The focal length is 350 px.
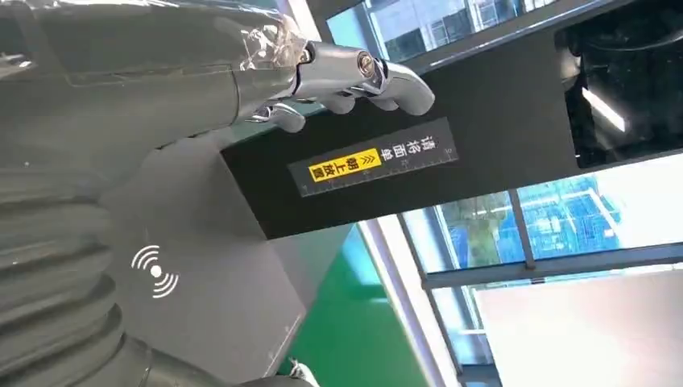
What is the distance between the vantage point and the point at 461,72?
328 mm

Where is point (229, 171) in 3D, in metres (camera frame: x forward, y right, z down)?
(0.473, -0.163, -0.033)

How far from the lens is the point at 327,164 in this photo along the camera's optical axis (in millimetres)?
421

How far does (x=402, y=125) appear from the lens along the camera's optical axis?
0.37m

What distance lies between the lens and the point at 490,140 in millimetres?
346

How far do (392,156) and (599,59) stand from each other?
0.672ft

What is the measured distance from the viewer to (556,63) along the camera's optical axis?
0.30 meters

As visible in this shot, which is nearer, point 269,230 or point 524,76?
point 524,76

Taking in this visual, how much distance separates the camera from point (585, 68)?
29.6 cm

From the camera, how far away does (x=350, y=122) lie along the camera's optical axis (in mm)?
387

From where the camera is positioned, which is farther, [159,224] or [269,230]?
[269,230]

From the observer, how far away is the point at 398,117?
0.37 meters

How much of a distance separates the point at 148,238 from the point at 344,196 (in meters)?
0.22

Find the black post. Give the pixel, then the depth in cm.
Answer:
[387, 161], 39.6 cm

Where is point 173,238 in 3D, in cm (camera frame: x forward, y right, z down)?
(37.5, -19.0, 4.7)

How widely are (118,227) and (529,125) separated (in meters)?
0.40

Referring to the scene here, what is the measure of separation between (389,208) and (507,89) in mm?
186
